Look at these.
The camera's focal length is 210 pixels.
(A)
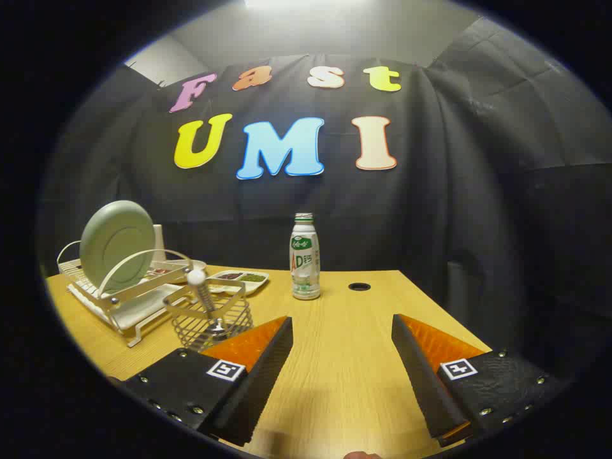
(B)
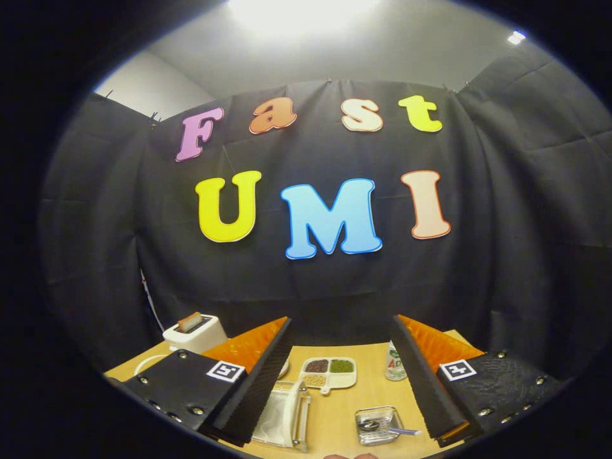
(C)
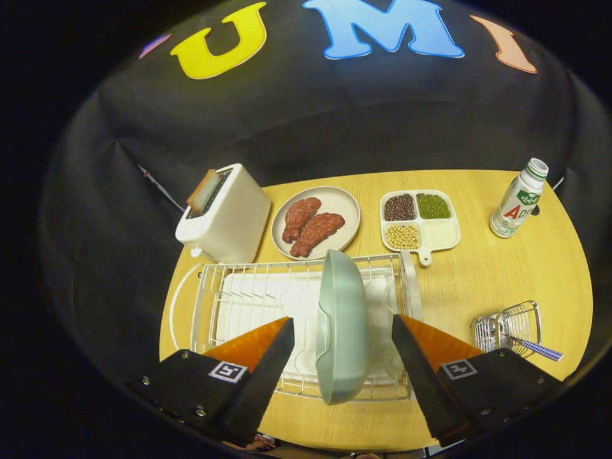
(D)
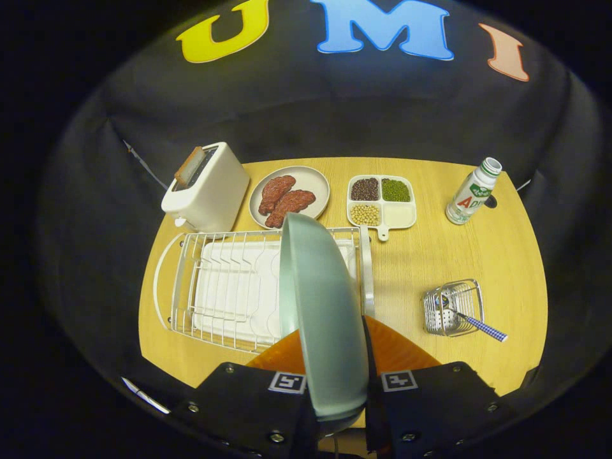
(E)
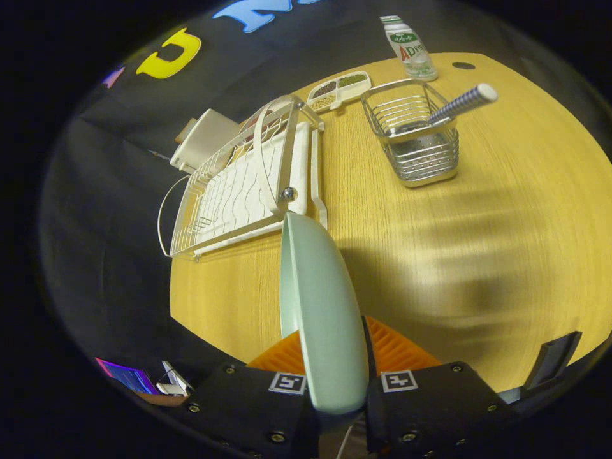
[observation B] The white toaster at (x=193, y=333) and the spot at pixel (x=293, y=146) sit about 81.8 centimeters from each other.
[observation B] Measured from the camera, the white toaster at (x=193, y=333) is 46.8 centimeters away.
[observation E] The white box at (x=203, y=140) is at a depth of 47.8 centimeters.
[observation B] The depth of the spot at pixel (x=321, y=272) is 72.4 centimeters.
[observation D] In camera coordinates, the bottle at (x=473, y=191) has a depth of 29.0 centimeters.
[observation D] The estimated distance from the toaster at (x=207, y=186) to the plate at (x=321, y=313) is 40.9 centimeters.
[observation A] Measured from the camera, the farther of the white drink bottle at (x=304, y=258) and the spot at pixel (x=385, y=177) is the spot at pixel (x=385, y=177).
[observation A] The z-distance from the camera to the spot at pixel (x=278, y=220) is 76.7 centimeters.
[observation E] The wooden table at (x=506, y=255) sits 12.2 centimeters from the camera.
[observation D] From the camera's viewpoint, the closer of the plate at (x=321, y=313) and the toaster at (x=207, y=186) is the plate.
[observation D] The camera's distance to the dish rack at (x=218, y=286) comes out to 42.2 centimeters.
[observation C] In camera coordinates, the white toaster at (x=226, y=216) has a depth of 38.5 centimeters.
